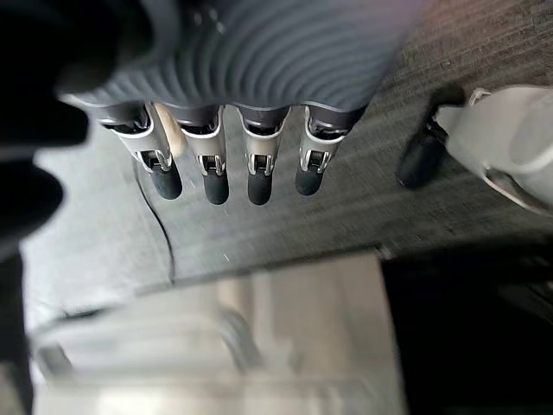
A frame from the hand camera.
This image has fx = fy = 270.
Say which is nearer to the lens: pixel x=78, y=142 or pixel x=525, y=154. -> Pixel x=78, y=142
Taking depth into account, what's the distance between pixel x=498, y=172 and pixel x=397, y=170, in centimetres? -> 32.3 centimeters
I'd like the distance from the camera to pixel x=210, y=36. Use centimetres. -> 5.0 centimeters
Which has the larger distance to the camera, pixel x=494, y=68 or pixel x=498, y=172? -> Pixel x=494, y=68
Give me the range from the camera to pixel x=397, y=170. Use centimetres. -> 58.5 centimeters
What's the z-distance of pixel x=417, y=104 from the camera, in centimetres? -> 53.7 centimeters
